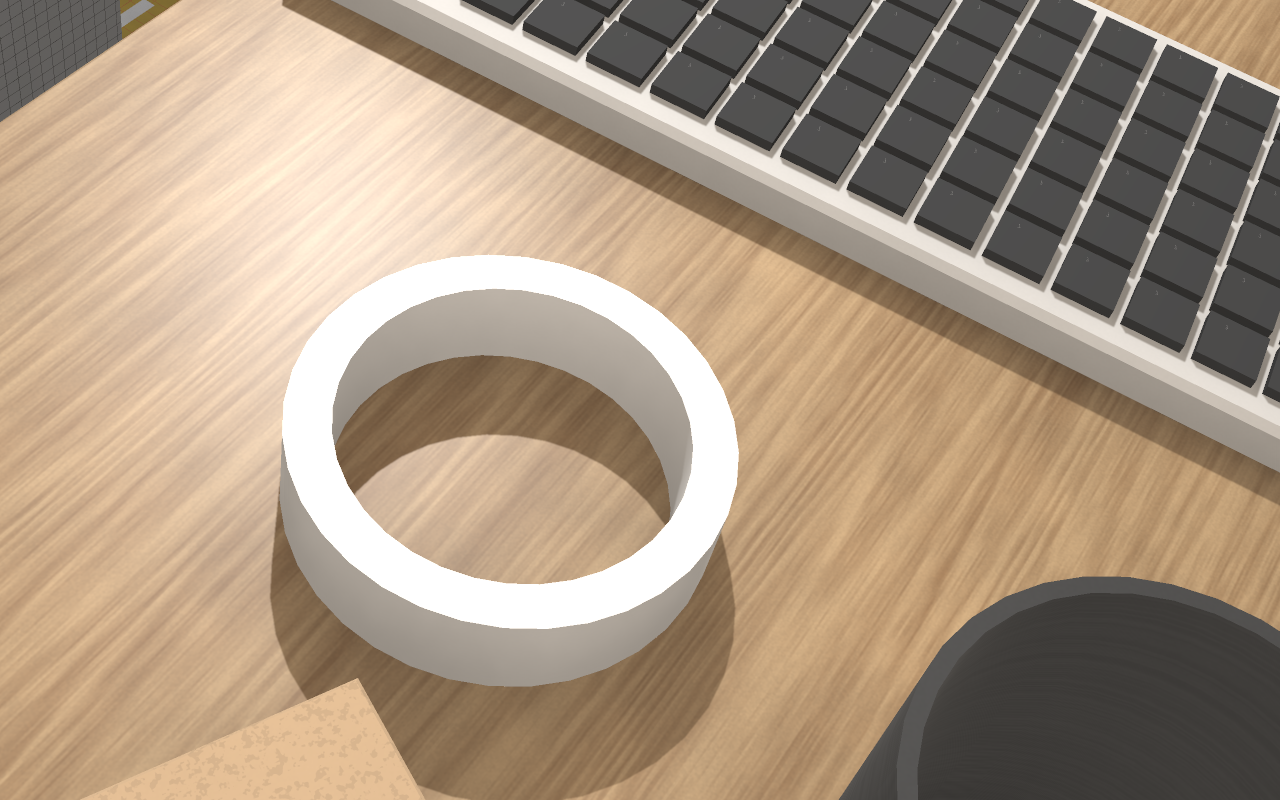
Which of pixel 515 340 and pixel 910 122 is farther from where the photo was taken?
pixel 910 122

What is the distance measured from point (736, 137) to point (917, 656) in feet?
0.475

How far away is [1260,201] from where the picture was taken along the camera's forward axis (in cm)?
45.6

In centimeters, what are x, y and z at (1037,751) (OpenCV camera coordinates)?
(7.2, 6.3, 30.7)

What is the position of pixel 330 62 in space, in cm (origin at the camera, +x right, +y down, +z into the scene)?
(-8.1, -8.8, 44.6)

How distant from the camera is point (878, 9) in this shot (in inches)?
18.70

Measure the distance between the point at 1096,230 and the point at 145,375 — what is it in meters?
0.238

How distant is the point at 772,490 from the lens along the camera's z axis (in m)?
0.389

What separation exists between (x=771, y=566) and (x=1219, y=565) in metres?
0.110

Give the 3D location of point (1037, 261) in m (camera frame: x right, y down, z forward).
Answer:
(0.100, -0.035, 0.426)

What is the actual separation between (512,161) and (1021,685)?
8.25 inches

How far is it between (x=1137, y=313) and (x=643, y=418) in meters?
0.129

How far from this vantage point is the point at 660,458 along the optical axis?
388mm

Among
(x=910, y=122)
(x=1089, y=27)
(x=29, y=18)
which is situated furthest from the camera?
(x=29, y=18)

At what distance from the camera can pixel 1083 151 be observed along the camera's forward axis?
45.5cm

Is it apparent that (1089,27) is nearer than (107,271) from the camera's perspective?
No

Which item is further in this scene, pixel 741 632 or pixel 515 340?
pixel 515 340

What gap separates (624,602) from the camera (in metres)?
0.336

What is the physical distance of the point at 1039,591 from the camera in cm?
26.1

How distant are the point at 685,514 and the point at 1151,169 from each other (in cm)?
18.7

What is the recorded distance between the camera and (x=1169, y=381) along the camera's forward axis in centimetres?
41.6

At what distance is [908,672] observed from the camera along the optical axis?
367 mm

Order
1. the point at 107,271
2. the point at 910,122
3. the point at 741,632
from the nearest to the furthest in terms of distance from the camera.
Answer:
the point at 741,632 < the point at 107,271 < the point at 910,122
